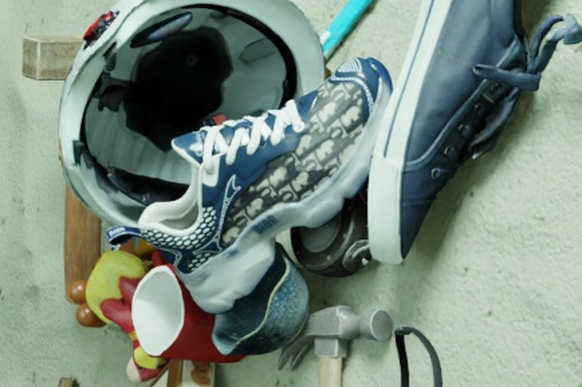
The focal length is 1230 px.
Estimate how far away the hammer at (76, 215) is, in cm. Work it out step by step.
Opposite edges: (40, 36), (69, 291)
Real size across the line of sight ≈ 28.2 cm
Apparent size = √((69 − 40)² + (291 − 36)²) = 257 px
Depth = focal length × real size ÷ apparent size = 1230 × 28.2 ÷ 257 = 135.0 cm
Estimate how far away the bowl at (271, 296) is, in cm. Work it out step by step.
Opposite edges: (298, 266), (223, 353)
Real size across the line of sight ≈ 10.3 cm
Apparent size = √((298 − 223)² + (353 − 266)²) = 115 px
Depth = focal length × real size ÷ apparent size = 1230 × 10.3 ÷ 115 = 110.2 cm
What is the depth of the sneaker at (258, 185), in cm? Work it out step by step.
Opposite edges: (170, 261), (381, 63)
Real size across the line of sight ≈ 24.5 cm
Apparent size = √((381 − 170)² + (261 − 63)²) = 289 px
Depth = focal length × real size ÷ apparent size = 1230 × 24.5 ÷ 289 = 104.3 cm
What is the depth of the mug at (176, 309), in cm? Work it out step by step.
Opposite edges: (152, 267), (237, 361)
Real size across the line of sight ≈ 12.2 cm
Apparent size = √((237 − 152)² + (361 − 267)²) = 127 px
Depth = focal length × real size ÷ apparent size = 1230 × 12.2 ÷ 127 = 118.2 cm
